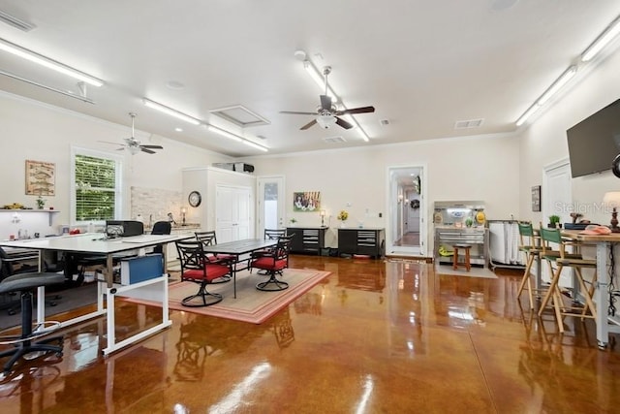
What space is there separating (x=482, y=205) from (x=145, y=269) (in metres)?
7.24

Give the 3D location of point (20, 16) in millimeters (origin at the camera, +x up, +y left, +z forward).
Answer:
(1845, 2811, 2758)

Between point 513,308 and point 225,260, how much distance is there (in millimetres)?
4140

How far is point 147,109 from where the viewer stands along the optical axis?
5176mm

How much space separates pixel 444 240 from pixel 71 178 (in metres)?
7.86

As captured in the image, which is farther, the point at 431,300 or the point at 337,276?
the point at 337,276

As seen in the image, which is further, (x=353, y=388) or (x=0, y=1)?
(x=0, y=1)

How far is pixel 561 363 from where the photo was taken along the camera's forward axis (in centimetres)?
250

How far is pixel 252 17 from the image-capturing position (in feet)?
9.09

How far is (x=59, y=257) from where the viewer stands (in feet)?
11.5

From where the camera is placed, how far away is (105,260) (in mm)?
3162

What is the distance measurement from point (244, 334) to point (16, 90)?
5.12 m

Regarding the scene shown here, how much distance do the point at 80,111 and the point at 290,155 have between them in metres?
5.29

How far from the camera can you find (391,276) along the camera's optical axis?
5719 mm

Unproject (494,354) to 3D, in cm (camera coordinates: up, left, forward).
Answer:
(-138, -173, 266)

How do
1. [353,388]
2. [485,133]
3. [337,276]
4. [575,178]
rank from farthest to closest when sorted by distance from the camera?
[485,133] > [337,276] > [575,178] > [353,388]

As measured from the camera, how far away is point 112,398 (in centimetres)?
205

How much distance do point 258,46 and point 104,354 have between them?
11.6 feet

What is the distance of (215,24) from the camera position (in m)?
2.88

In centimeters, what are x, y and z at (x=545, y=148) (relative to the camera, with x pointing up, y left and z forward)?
(106, -431, 519)

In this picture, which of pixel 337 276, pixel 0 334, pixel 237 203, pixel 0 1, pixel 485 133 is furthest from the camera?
pixel 237 203

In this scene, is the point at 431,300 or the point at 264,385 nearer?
the point at 264,385

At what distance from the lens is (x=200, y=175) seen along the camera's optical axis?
24.6 ft
